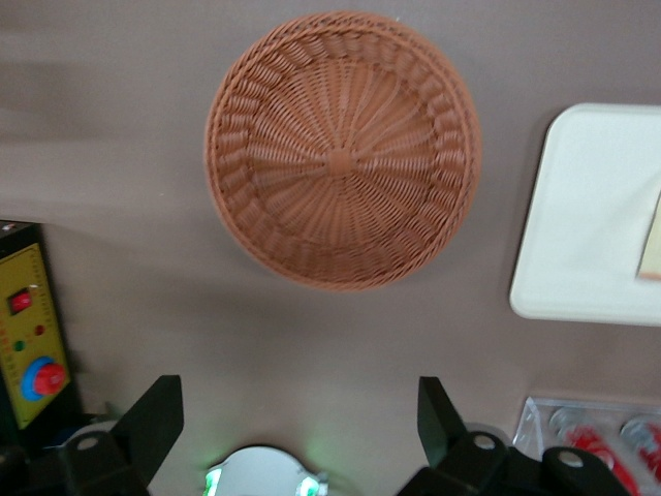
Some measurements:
[request] How far is pixel (220, 194) from where the picture was taken?
[reply] About 44.6 cm.
[request] How far is pixel (535, 112) from where the picture was taken?
[reply] About 44.5 cm.
[request] How far is pixel (580, 28) from where the picture was taken?
[reply] About 41.2 cm.
[request] How far is pixel (140, 117) from where the picture was taken?
[reply] About 47.2 cm.
[request] How far is pixel (590, 410) from where the picture was taken?
[reply] About 58.9 cm.
[request] How far is pixel (53, 365) from where the picture was taken?
[reply] About 56.2 cm.
[request] Estimate the distance between the camera and pixel (534, 479).
[reply] About 9.7 cm.
